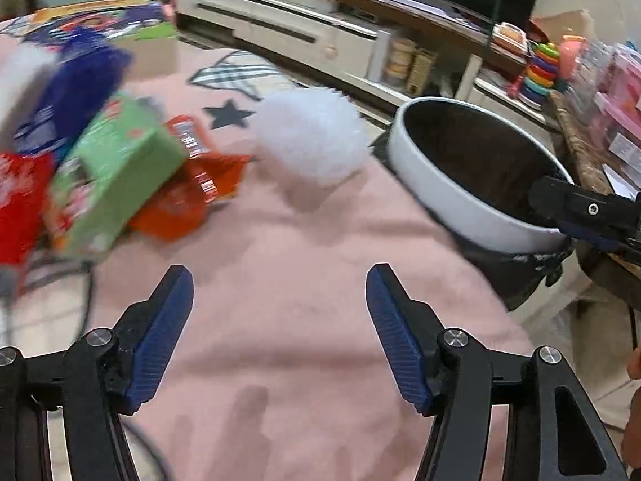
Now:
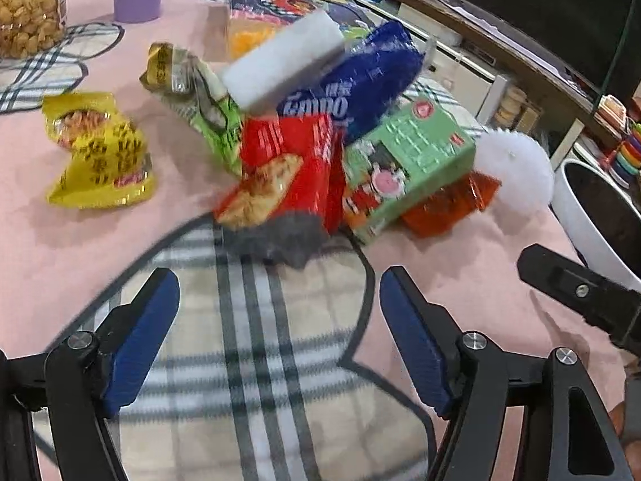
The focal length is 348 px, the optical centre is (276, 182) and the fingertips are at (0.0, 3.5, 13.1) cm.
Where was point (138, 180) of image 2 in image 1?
out of view
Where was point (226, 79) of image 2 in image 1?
out of view
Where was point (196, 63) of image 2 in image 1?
out of view
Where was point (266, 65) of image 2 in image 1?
out of view
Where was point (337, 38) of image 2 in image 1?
[34, 64]
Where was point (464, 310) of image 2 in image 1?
[204, 324]
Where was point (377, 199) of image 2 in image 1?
[74, 218]
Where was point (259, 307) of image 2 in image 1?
out of view
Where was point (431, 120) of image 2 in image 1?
[121, 119]
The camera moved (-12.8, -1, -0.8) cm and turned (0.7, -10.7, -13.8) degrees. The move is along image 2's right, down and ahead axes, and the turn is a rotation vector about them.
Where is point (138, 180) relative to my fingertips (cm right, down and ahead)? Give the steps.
Match in image 1: out of view, so can't triangulate
Depth ≈ 18.2 cm
Right of the camera ≈ -7.6 cm
Down from the camera ≈ -0.1 cm
Offset = (right, down, depth) - fingertips = (-7.6, -0.1, 18.2) - (0.0, 3.5, 13.1) = (-7.6, -3.6, 5.1) cm
Between the fingers? no
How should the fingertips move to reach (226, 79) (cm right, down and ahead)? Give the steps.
Match in image 1: out of view, so can't triangulate
Depth ≈ 20.7 cm
Right of the camera ≈ -3.1 cm
Down from the camera ≈ -6.4 cm
Offset = (right, down, depth) - fingertips = (-3.1, -6.4, 20.7) - (0.0, 3.5, 13.1) = (-3.1, -9.9, 7.6) cm
Between the fingers? no
